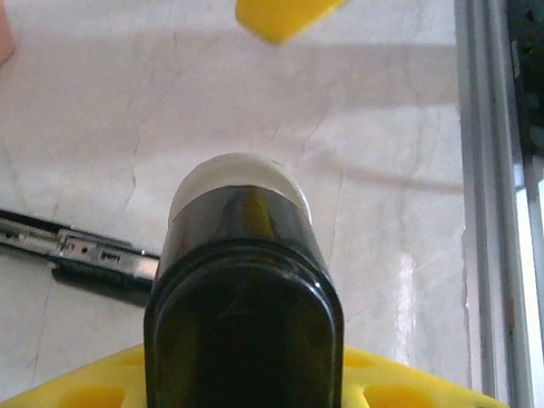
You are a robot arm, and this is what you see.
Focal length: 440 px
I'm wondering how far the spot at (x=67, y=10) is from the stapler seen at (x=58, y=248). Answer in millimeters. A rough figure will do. I get 232mm.
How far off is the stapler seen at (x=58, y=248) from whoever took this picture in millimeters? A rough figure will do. Looks like 242mm.
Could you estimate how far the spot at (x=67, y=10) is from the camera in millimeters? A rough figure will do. 360mm, roughly.
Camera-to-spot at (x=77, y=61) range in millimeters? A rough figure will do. It's about 337mm away.
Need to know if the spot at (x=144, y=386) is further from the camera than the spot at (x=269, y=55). No
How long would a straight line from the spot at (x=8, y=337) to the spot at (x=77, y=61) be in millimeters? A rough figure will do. Looks like 214mm.
